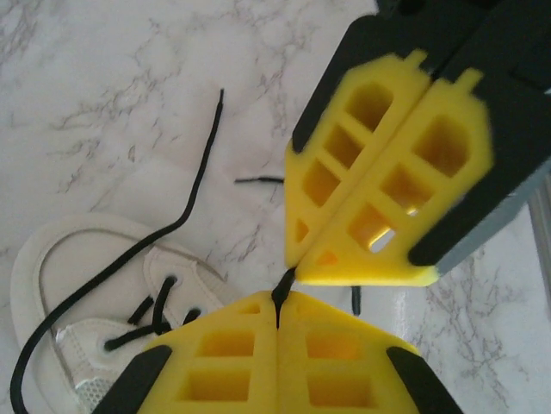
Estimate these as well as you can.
The depth gap between pixel (411,107) and the farther pixel (529,321) is 15.0 centimeters.
As for pixel (495,387) and pixel (281,333), the farther away is pixel (495,387).
Along the camera's viewing axis, pixel (439,258) is 6.9 centimeters out.
Pixel (495,275) appears at a camera distance of 23.6 centimeters.
The actual distance between pixel (138,59) and pixel (529,321) is close to 35.8 centimeters.
In camera coordinates, pixel (138,59) has a depth of 28.9 centimeters.
